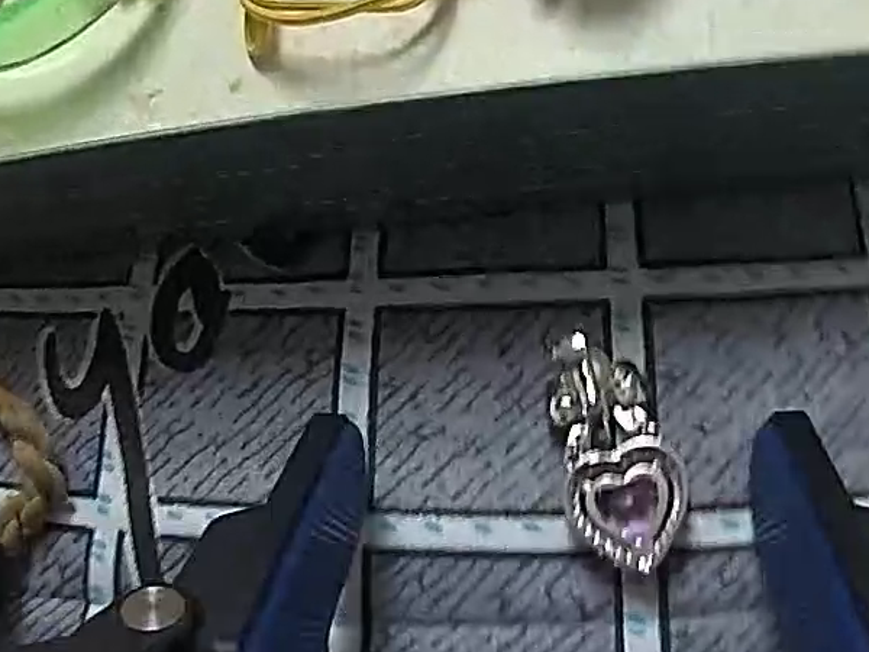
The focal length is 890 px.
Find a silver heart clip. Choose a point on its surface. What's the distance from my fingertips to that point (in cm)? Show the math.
Where the fingertips would meet: pixel (561, 458), depth ≈ 12.9 cm
Silver heart clip: pixel (623, 470), depth ≈ 12.5 cm
Forward = object depth − fingertip depth = 12.5 − 12.9 = -0.4 cm
Right of the fingertips ≈ 0.9 cm
Down from the fingertips ≈ 0.1 cm
Straight-line distance = √(forward² + right² + down²) = √((-0.4)² + 0.9² + 0.1²) = 1.0 cm
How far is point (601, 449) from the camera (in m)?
0.127
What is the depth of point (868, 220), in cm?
14.3
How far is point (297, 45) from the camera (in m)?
0.168
